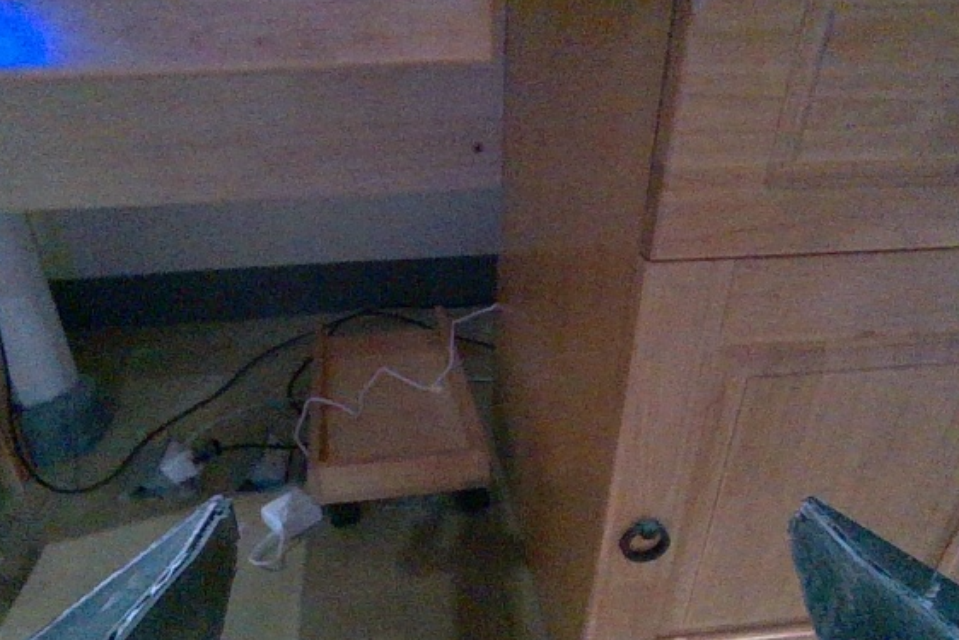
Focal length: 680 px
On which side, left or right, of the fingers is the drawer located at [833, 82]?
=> Right.
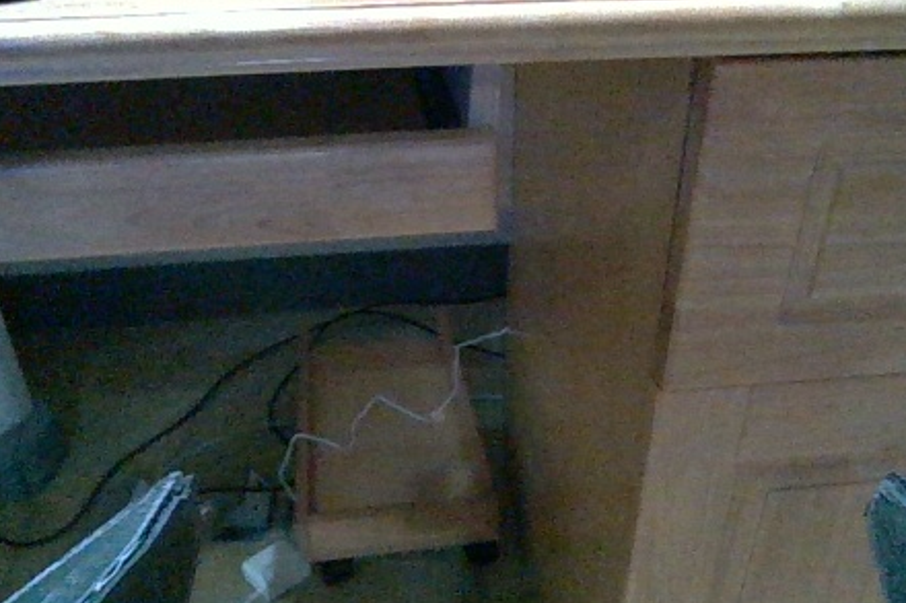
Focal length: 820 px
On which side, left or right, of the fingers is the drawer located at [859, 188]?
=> Right.
